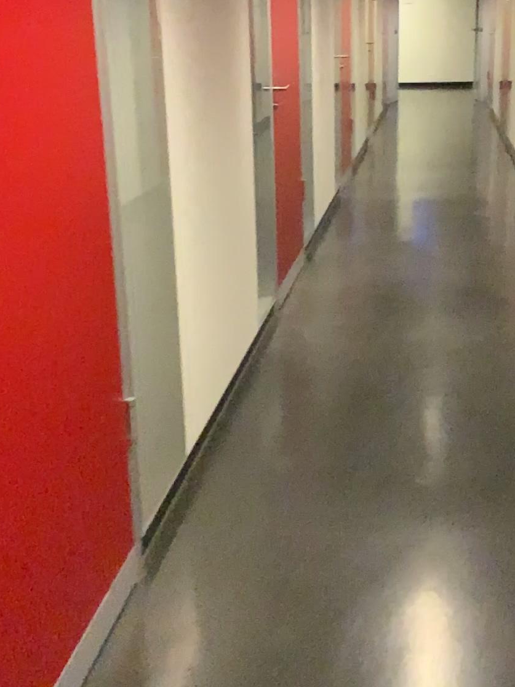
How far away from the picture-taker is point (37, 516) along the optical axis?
6.37ft

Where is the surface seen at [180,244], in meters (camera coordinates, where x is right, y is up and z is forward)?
(-0.23, 0.30, 2.95)

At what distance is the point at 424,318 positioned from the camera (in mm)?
4483

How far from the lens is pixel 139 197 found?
249cm

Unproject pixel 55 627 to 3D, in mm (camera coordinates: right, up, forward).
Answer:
(-408, -575, 2073)

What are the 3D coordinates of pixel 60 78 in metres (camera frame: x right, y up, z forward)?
(-0.39, 0.53, 1.97)

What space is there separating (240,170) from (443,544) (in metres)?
1.96

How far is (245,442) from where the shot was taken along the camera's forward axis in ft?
11.1

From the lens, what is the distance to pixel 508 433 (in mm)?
3310

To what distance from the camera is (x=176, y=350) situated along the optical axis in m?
2.92

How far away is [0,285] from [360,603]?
4.03 feet

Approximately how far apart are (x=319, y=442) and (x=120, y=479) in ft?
3.40

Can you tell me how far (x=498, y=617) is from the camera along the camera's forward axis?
2341mm

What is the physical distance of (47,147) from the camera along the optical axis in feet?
6.30

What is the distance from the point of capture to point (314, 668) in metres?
2.21
